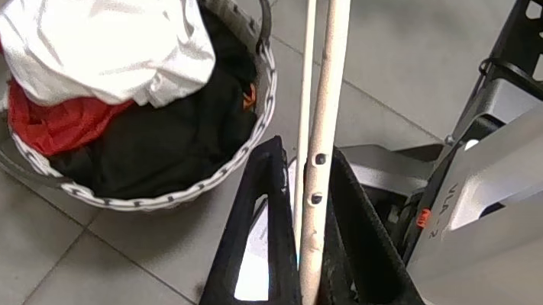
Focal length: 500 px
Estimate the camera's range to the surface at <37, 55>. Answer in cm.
55.4

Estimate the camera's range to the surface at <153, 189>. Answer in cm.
64.0

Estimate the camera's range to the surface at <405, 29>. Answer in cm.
124.9

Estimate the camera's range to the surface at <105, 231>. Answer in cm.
91.7

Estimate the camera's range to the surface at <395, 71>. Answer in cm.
119.2

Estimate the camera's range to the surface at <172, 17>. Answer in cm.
65.7

